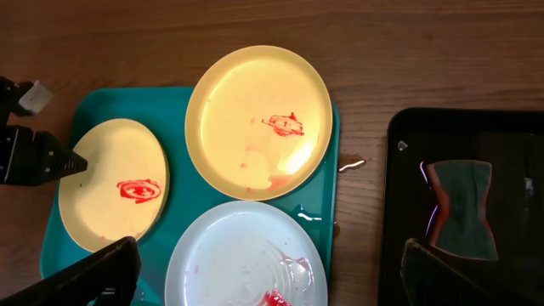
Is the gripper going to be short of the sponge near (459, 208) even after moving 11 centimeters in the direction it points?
yes
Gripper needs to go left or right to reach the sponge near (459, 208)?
The answer is right.
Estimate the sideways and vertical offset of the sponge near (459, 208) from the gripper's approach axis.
It's 19.0 centimeters to the right and 9.5 centimeters down.
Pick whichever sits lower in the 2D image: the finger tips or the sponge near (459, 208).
The finger tips are lower in the 2D image.
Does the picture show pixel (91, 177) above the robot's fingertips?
Yes.
